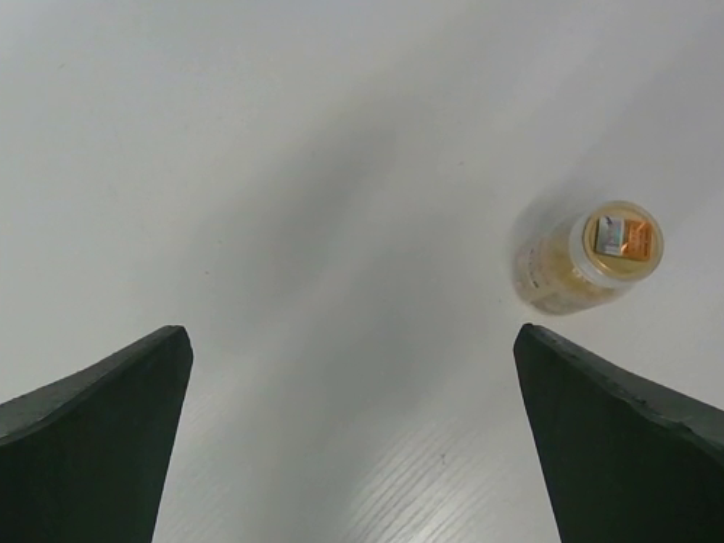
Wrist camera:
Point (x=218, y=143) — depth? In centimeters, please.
37.0 cm
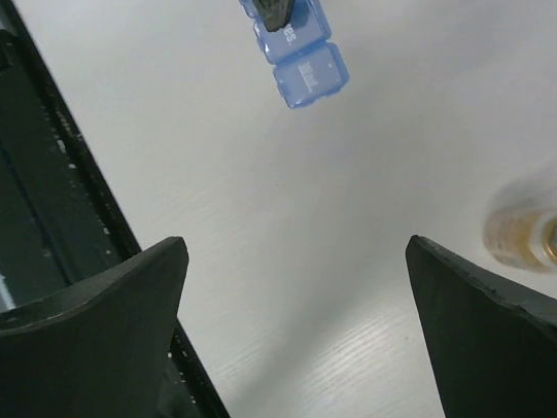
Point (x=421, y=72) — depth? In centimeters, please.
36.2 cm
